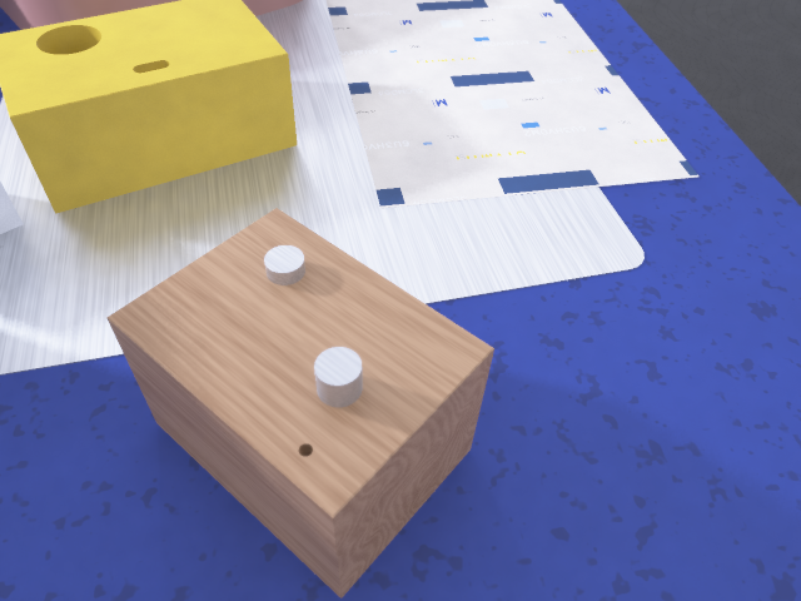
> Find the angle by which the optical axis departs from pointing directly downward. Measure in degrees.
42°
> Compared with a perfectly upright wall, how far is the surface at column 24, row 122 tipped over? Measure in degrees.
1°
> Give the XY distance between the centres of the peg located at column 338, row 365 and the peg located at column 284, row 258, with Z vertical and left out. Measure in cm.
5.8 cm
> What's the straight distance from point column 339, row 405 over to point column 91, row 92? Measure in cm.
24.5 cm
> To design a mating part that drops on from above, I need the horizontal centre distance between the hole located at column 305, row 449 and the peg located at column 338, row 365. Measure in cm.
2.5 cm
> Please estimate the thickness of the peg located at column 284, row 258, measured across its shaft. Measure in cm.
1.5 cm
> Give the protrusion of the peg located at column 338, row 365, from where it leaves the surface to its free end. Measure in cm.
1.3 cm
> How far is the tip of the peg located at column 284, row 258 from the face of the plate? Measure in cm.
0.7 cm
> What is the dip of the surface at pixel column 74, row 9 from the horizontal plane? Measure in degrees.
90°
